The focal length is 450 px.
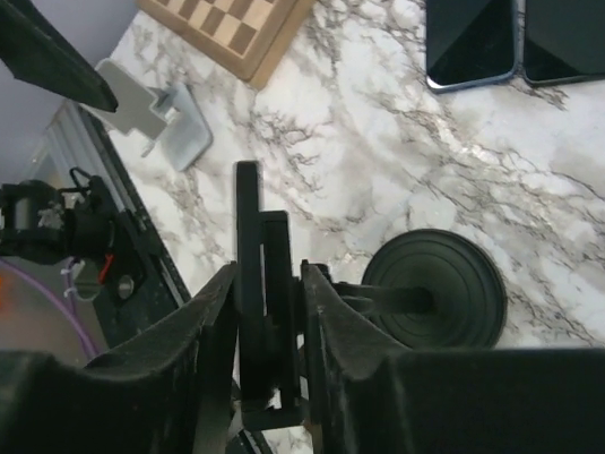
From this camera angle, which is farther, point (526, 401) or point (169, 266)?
point (169, 266)

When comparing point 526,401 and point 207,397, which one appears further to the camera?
point 207,397

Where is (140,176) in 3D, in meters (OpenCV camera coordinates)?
(-0.217, -0.068, 0.587)

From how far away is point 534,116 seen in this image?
1.083 ft

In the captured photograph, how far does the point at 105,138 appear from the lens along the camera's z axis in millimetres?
651

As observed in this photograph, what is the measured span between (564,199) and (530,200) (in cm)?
2.1

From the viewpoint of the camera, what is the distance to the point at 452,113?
36.4 cm

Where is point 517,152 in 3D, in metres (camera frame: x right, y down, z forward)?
(0.161, -0.056, 0.334)

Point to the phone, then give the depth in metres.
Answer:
[249, 234], 0.129 metres

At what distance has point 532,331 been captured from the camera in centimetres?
31.5

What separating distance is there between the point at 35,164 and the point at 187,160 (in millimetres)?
406

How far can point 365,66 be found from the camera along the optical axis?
415 mm

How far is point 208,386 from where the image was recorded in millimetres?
91

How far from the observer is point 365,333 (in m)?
0.09

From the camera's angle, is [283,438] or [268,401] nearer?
[268,401]

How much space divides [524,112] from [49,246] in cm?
50.3

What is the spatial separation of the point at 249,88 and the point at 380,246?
0.792 ft

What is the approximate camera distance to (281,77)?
47.2cm
